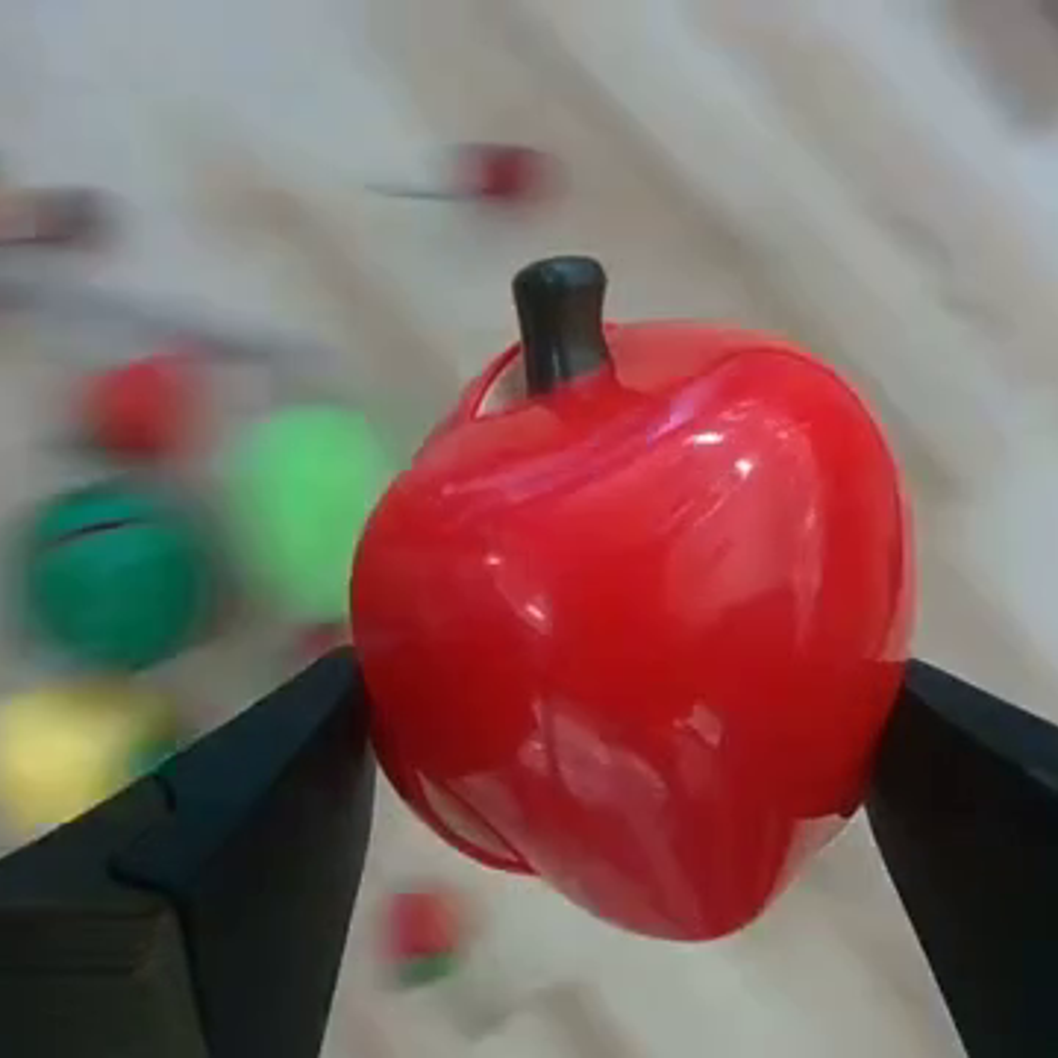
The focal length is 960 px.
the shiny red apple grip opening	0.053 m.
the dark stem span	0.012 m.
